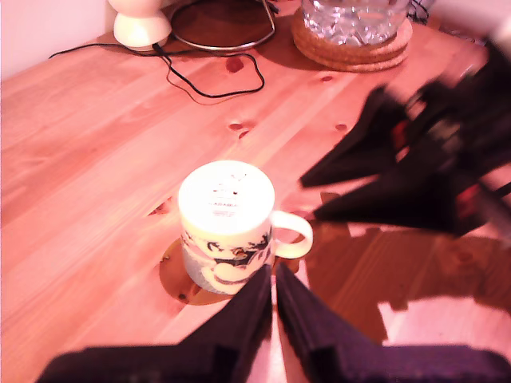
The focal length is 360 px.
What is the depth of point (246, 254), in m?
0.263
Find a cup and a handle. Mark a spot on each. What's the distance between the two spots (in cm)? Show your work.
Cup: pixel (226, 199), depth ≈ 26.2 cm
Handle: pixel (283, 219), depth ≈ 27.0 cm
Offset across the image ≈ 4.4 cm
Depth offset = 27.0 − 26.2 = 0.8 cm
Distance = √(offset across the image² + depth offset²) = √(4.4² + 0.8²) = 4.5 cm
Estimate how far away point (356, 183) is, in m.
0.379
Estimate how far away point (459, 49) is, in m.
0.580
